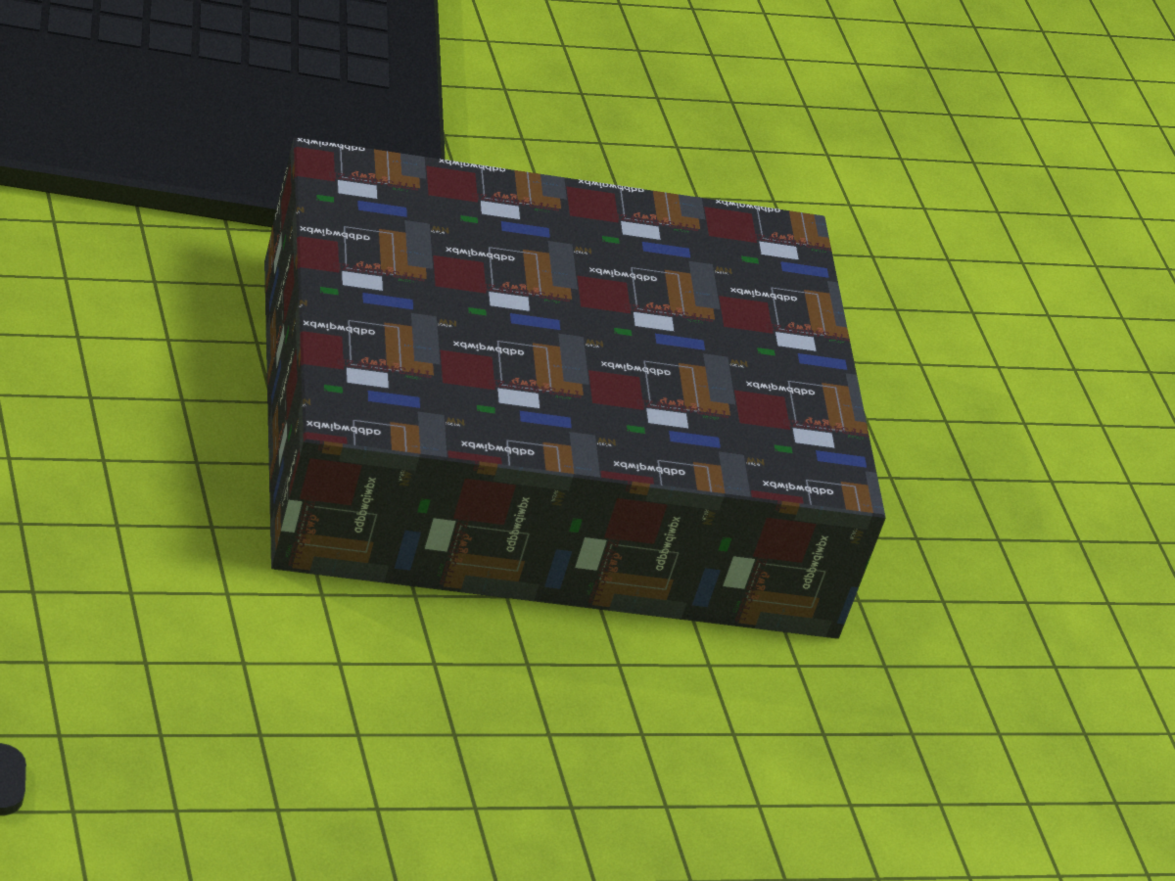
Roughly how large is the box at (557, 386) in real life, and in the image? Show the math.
Real span ≈ 20.8 cm
Edge pixels: (266, 351), (866, 425)
Apparent span = √((866 - 266)² + (425 - 351)²) = 605 px
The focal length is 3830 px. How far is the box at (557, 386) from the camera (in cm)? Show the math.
Depth = focal length · real span / apparent span = 3830 · 20.8 / 605 = 131.7 cm
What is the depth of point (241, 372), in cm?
132.6
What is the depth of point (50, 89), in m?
1.403
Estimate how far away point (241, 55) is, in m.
1.448
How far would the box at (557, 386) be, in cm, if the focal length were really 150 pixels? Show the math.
Depth = focal length · real span / apparent span = 150 · 20.8 / 605 = 5.2 cm
